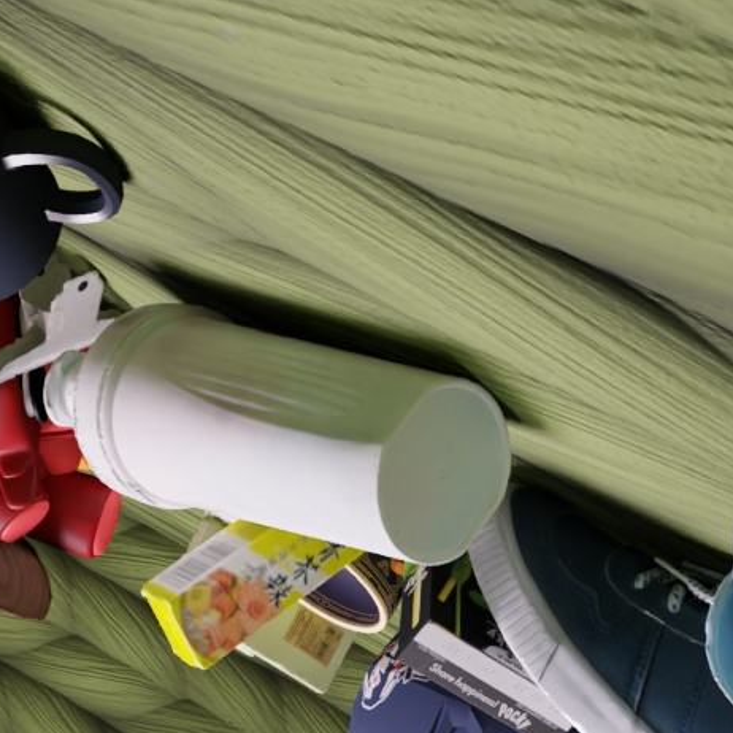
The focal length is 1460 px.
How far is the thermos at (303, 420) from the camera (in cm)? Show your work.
Edge pixels: (45, 376), (501, 497)
Actual span parallel to the image plane ~ 20.3 cm
Span in the image = sqrt((501 - 45)**2 + (497 - 376)**2) = 472 px
Distance from the camera = focal length * actual span / span in the image = 1460 * 20.3 / 472 = 62.8 cm
